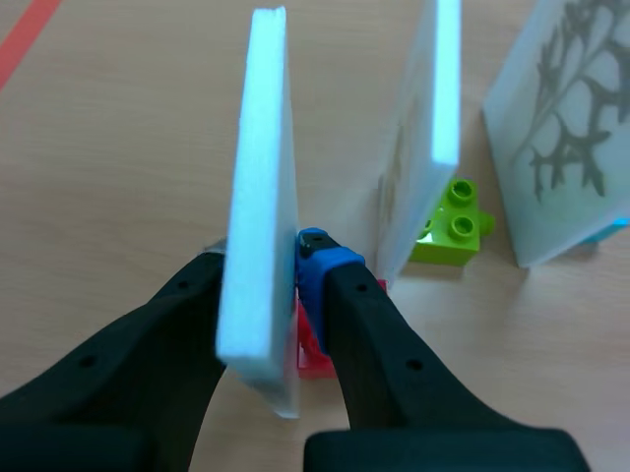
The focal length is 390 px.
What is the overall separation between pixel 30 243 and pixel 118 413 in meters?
0.169

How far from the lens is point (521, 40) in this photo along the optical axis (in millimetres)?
161

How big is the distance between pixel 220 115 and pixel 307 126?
0.164ft

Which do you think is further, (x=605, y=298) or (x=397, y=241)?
(x=605, y=298)

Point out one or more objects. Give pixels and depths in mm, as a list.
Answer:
- card (261, 198): 69 mm
- green brick (452, 222): 161 mm

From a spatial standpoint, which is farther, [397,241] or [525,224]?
[525,224]

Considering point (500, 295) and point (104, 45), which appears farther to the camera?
point (104, 45)

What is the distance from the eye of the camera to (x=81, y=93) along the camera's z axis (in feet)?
0.733

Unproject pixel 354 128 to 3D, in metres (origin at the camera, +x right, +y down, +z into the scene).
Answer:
(0.018, -0.058, 0.210)

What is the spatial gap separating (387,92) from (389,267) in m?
0.122

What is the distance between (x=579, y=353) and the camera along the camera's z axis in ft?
0.533

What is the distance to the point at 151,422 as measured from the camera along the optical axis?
0.070 m

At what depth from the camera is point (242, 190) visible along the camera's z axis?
70 millimetres

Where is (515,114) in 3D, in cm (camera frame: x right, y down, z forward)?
(8.6, -5.3, 16.9)

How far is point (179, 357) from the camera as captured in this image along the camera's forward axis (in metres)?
0.083

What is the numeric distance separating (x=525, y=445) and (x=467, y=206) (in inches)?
5.34

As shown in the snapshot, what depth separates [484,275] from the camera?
17.6cm

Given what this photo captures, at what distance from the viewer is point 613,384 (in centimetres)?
15.7
